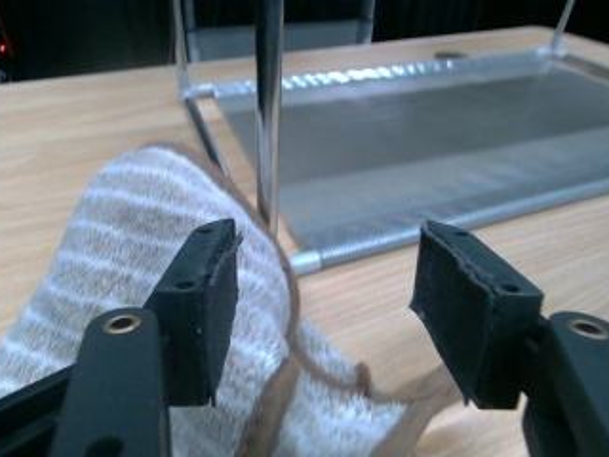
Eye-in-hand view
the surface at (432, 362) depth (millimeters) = 186
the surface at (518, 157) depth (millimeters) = 338
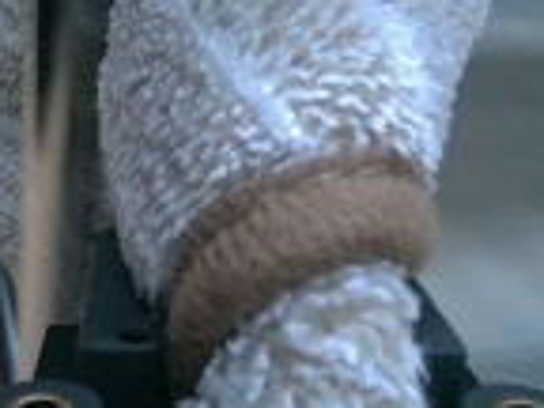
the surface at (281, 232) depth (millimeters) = 81
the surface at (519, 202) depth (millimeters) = 296
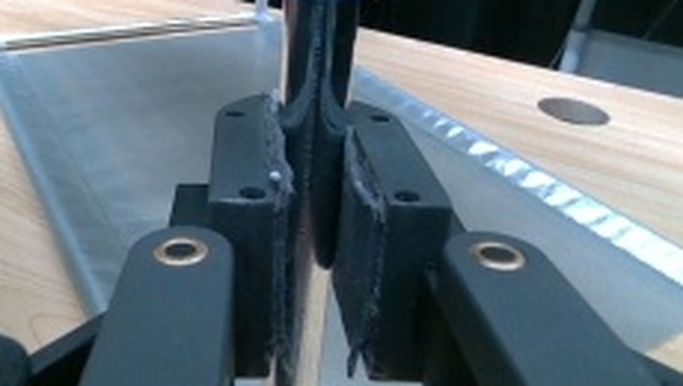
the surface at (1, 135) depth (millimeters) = 370
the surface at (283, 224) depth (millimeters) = 84
